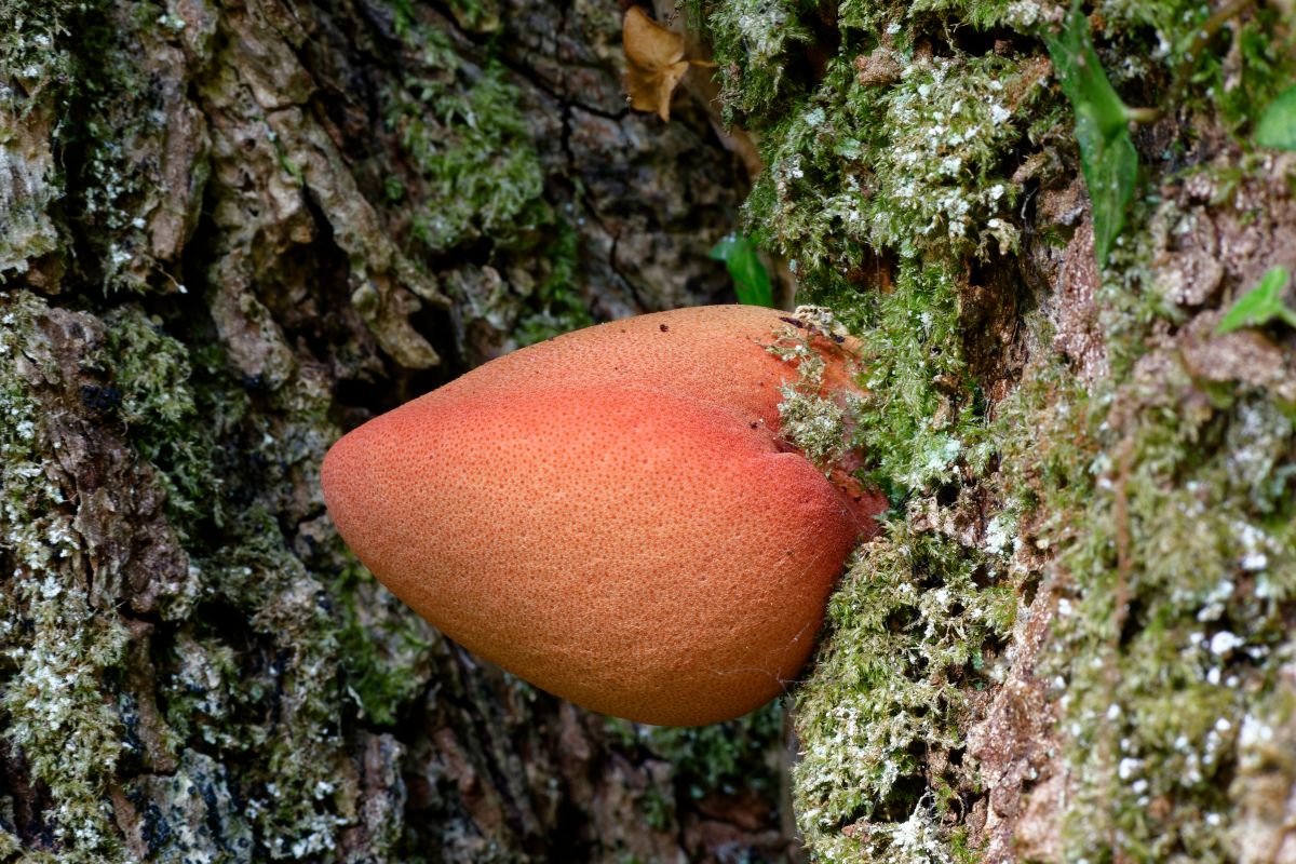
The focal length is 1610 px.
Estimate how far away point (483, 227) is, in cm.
38.4
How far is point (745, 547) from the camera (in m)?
0.274
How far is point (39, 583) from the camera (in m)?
0.303
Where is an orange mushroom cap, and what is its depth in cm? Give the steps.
Pixel: (613, 515)
Edges: (325, 485), (869, 531)
Size in pixels = √((869 - 325)² + (531 - 485)²) = 546 px
Real size ≈ 9.5 cm
Distance from the camera = focal length × real size / size in pixels = 1610 × 9.5 / 546 = 28.0 cm
